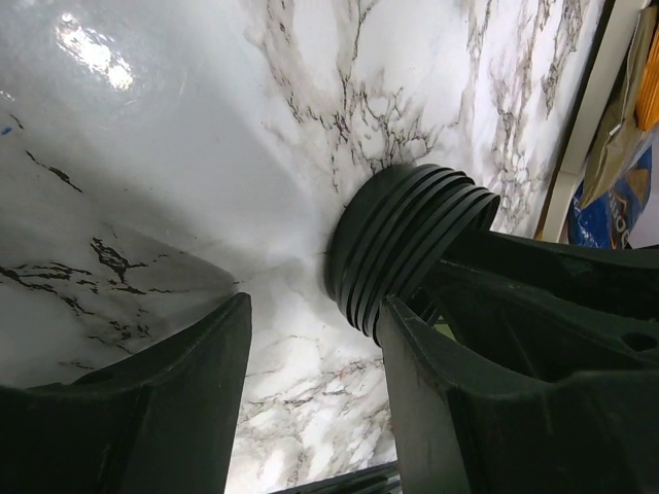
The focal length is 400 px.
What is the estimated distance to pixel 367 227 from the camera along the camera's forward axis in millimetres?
172

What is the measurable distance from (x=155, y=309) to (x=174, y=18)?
8.2 cm

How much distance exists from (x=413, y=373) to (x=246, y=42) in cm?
9.5

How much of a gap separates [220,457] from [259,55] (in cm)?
11.2

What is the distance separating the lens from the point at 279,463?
0.254m

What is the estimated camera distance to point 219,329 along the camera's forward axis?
10.8 cm

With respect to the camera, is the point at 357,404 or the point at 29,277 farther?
the point at 357,404

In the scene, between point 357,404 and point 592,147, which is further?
point 592,147

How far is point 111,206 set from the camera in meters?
0.100

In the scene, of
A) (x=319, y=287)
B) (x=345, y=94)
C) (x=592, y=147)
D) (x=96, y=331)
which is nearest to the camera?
(x=96, y=331)

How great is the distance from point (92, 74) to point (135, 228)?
0.129 feet

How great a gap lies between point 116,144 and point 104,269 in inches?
1.32

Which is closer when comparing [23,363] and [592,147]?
[23,363]

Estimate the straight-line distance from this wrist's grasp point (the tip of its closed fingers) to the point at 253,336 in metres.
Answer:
0.039

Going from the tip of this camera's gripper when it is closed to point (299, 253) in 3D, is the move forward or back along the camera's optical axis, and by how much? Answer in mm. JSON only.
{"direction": "forward", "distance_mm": 21}

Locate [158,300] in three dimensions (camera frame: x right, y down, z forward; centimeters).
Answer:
(-5.4, 1.5, 12.5)

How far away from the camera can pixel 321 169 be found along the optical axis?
0.513 ft

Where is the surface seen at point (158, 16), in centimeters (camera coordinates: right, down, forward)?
(-3.9, -5.3, 8.9)

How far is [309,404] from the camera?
249 millimetres

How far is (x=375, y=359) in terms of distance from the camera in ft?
0.992

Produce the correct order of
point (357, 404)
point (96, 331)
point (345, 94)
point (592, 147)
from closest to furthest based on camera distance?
point (96, 331) < point (345, 94) < point (357, 404) < point (592, 147)

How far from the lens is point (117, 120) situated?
0.303ft

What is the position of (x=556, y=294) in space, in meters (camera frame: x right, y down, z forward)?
(0.103, 0.020, 0.184)

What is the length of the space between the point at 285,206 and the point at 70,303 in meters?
0.075

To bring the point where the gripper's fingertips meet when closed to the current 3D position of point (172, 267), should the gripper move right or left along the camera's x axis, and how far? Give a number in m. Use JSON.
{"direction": "left", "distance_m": 0.043}

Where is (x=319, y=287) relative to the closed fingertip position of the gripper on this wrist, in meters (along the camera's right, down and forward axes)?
(0.000, -0.002, 0.046)

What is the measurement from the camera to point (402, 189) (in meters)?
0.170
